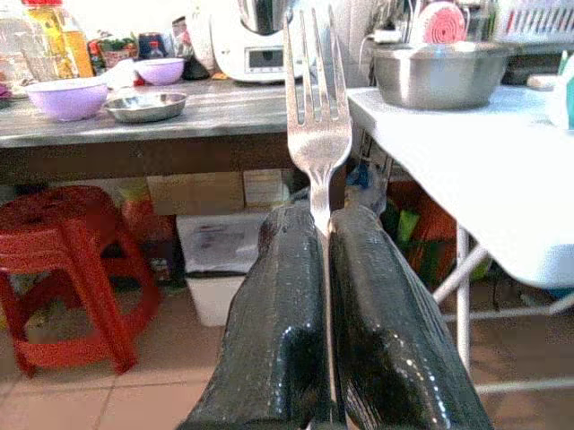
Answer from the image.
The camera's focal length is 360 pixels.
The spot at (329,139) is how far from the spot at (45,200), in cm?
110.2 cm.
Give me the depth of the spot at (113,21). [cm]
115.4 cm.
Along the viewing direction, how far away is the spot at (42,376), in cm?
105.2 cm.
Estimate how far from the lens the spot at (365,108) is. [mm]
736 mm.
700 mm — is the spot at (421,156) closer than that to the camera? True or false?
True.
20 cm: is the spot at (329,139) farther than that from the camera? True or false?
False.
